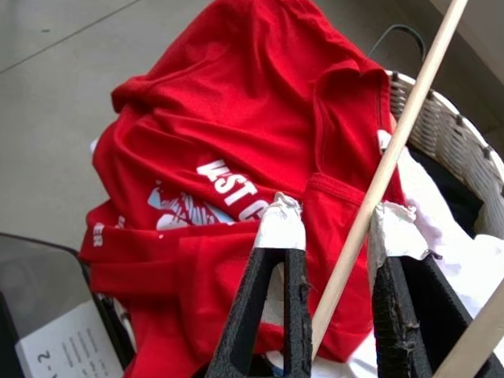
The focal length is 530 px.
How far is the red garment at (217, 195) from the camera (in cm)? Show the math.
Real size ≈ 30.8 cm
Endpoints: (108, 293), (370, 60)
Apparent size = sqrt((370 - 108)^2 + (293 - 60)^2) = 351 px
Distance = focal length * real size / apparent size = 530 * 30.8 / 351 = 46.5 cm
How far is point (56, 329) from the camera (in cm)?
55.6
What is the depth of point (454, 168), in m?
0.511
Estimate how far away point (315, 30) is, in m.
0.493
